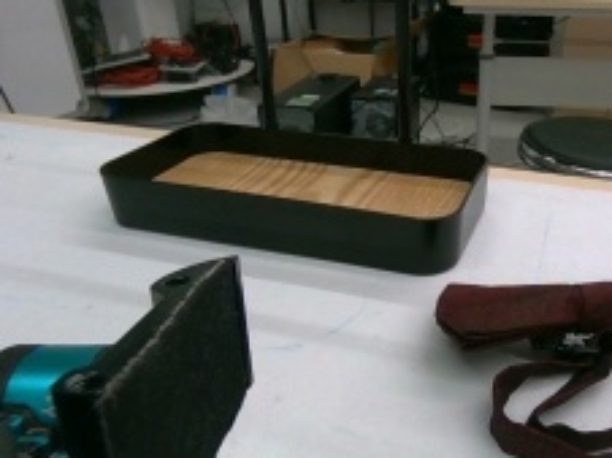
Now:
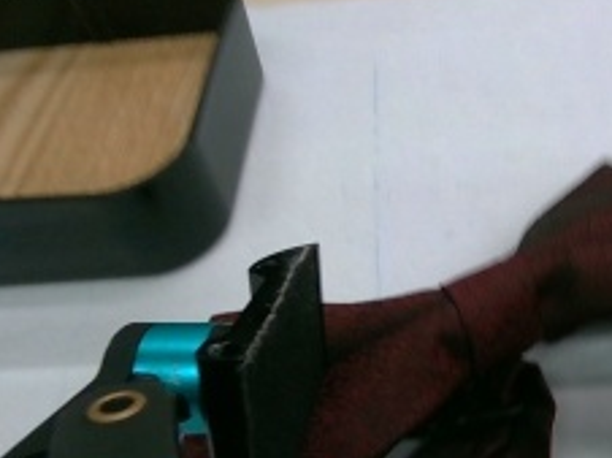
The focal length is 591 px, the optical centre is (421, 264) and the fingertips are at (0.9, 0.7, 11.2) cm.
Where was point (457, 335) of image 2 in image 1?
[578, 300]
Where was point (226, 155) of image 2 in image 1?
[466, 229]
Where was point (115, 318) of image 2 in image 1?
[392, 285]
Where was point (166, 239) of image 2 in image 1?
[429, 255]
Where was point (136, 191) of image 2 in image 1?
[428, 222]
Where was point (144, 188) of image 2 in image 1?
[432, 222]
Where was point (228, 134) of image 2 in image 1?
[470, 220]
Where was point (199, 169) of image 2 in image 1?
[455, 227]
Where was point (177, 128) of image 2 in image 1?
[447, 207]
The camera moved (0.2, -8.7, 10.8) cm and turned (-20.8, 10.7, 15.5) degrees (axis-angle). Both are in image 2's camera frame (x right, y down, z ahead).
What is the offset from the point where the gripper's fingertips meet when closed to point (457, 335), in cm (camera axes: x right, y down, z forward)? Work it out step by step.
Match in image 1: (578, 300)
Lens distortion: small
With the camera's turn undone = (578, 300) rotated by (20.8, -10.7, -15.5) degrees = (444, 54)
Disparity in y = 54 − 335 = -281 px
Pixels from centre = 54 − 264 = -210 px
Depth = (focal length × move down − pixels from centre × move ahead) / disparity = (591 × (-8.7) − (-210) × 10.8) / (-281) = (-5141.7 − (-2268)) / (-281) = -2873.7 / (-281) = 10.2 cm
Right of the camera = (x − centre x) × depth / focal length = (457 − 421) × 10.2 / 591 = 0.6 cm
Down from the camera = (y − centre y) × depth / focal length = (335 − 264) × 10.2 / 591 = 1.2 cm
From the fingertips = (right, down, depth) − fingertips = (0.6, 1.2, 10.2) − (0.9, 0.7, 11.2) = (-0.3, 0.5, -1.0) cm
Between the fingers? yes
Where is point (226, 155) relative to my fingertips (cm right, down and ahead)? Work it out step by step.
Match in image 1: (466, 229)
Lens distortion: small
With the camera's turn undone = (466, 229) rotated by (20.8, -10.7, -15.5) degrees = (311, 3)
Disparity in y = 3 − 155 = -152 px
Pixels from centre = 3 − 264 = -261 px
Depth = (focal length × move down − pixels from centre × move ahead) / disparity = (591 × (-8.7) − (-261) × 10.8) / (-152) = (-5141.7 − (-2818.8)) / (-152) = -2322.9 / (-152) = 15.3 cm
Right of the camera = (x − centre x) × depth / focal length = (226 − 421) × 15.3 / 591 = -5.0 cm
Down from the camera = (y − centre y) × depth / focal length = (155 − 264) × 15.3 / 591 = -2.8 cm
From the fingertips = (right, down, depth) − fingertips = (-5.0, -2.8, 15.3) − (0.9, 0.7, 11.2) = (-5.9, -3.5, 4.1) cm
Between the fingers? no
